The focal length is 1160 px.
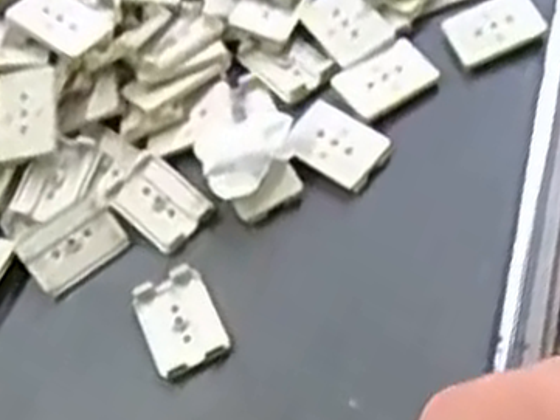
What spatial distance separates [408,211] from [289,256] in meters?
0.049

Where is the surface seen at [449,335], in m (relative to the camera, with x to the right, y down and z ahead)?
(0.061, 0.045, 0.416)

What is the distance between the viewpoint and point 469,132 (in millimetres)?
459

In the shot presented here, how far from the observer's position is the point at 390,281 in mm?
431

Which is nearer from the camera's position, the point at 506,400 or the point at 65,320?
the point at 506,400

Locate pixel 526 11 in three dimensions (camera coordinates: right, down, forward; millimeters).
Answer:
(100, -81, 466)

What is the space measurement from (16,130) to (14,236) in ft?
0.143

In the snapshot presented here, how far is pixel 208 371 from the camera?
422mm

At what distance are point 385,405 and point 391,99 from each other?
0.126m

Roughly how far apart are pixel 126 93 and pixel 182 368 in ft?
0.406

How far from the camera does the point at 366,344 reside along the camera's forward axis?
418mm

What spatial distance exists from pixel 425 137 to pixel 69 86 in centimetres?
14.9

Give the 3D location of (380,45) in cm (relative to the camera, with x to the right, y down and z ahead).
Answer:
(4.2, -6.8, 47.7)

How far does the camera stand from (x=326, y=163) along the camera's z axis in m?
0.453

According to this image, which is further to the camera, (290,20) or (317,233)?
(290,20)

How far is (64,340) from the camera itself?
44.1 cm

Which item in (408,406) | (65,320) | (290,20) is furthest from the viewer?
(290,20)

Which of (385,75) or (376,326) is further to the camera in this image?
(385,75)

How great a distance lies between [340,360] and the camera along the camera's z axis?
416 mm

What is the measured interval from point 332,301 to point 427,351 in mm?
40

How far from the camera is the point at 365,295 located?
429mm

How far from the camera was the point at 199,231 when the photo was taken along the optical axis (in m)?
0.454

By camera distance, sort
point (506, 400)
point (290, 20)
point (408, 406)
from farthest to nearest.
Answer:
point (290, 20)
point (408, 406)
point (506, 400)
